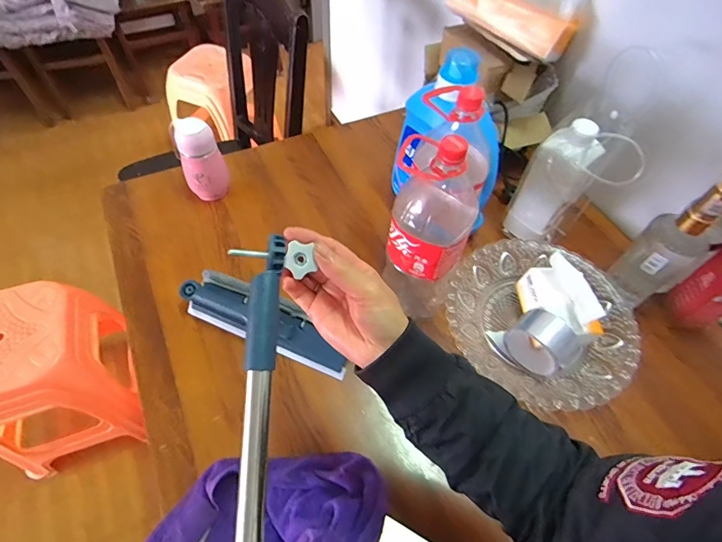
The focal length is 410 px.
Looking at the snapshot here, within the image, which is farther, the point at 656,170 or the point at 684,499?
the point at 656,170

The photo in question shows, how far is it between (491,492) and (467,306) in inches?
15.00

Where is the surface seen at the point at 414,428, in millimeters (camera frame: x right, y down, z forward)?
(44, 129, 339)

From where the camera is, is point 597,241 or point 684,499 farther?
point 597,241

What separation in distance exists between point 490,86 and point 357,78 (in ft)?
4.19

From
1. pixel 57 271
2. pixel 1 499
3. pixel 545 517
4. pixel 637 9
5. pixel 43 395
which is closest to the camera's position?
pixel 545 517

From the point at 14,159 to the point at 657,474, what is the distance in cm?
259.4

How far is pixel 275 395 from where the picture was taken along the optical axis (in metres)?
0.61

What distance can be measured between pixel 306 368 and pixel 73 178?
1.97 meters

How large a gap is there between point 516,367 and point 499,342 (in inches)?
1.78

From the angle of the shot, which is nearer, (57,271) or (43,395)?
(43,395)

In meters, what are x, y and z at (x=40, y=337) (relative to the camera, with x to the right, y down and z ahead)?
(-0.720, 0.149, 0.926)

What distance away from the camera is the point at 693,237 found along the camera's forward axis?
1.918ft

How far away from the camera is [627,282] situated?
713 millimetres

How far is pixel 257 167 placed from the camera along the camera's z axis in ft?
2.94

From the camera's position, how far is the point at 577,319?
0.60 m

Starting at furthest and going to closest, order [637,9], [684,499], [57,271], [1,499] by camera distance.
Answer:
[57,271]
[1,499]
[637,9]
[684,499]

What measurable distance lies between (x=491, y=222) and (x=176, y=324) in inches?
23.89

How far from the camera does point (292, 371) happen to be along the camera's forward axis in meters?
0.64

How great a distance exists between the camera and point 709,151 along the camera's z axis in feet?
2.18

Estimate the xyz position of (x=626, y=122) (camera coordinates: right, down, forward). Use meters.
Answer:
(0.402, -0.225, 0.624)

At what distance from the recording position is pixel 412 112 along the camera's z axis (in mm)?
680

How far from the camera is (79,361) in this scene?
96.2cm
